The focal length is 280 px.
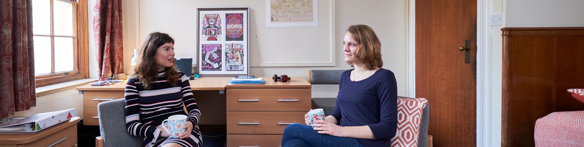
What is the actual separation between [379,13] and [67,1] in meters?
2.81

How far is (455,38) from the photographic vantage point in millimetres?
1982

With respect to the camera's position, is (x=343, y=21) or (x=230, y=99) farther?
(x=343, y=21)

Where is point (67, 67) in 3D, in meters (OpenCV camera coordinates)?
(-1.93, -0.05, 2.41)

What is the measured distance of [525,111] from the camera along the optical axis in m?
1.54

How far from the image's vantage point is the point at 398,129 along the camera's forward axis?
3.77ft

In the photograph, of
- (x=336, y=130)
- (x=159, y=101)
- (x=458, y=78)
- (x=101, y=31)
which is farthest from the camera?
(x=101, y=31)

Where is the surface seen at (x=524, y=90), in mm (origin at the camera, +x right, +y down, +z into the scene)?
(1273, 91, 1539)

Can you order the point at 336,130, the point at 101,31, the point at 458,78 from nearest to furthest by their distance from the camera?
the point at 336,130
the point at 458,78
the point at 101,31

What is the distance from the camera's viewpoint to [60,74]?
2.30 metres

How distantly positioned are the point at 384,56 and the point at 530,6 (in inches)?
53.2

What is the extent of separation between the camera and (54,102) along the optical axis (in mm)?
2037

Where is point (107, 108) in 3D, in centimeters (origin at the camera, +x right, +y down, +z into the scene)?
(-86, 16, 131)

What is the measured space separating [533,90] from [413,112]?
906 mm

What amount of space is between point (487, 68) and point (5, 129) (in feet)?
8.29

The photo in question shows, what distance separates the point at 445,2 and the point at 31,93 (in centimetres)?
284

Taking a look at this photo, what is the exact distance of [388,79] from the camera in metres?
1.06

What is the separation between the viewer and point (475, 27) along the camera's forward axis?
5.88 feet

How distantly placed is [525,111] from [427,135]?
0.76 m

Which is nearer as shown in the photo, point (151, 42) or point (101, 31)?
point (151, 42)

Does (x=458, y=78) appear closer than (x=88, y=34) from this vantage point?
Yes

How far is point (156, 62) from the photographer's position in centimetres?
150

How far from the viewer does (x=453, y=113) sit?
6.70 feet
